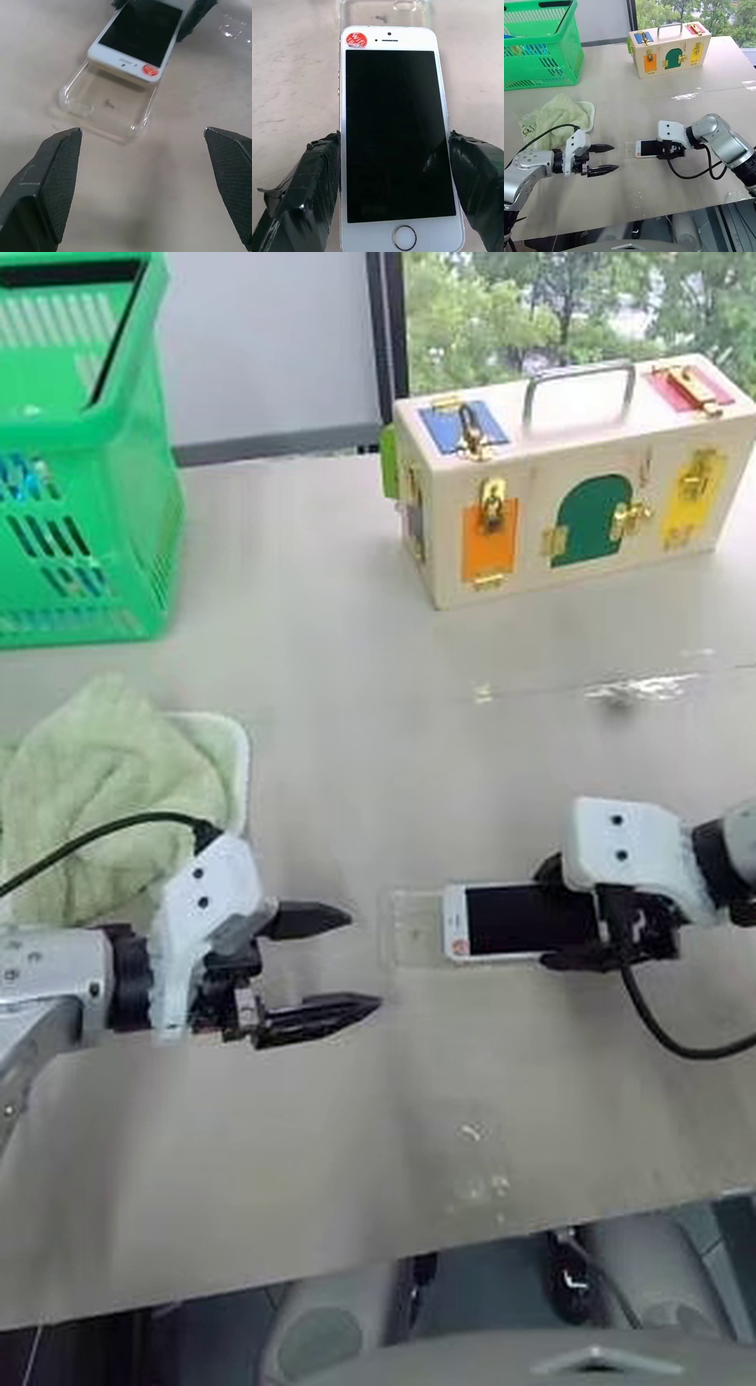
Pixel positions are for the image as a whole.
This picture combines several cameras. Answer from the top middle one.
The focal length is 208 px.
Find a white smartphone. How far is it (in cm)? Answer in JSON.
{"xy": [394, 132], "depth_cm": 10.2}
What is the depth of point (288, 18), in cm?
12.8
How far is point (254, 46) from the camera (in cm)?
12.2
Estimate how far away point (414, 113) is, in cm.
10.6
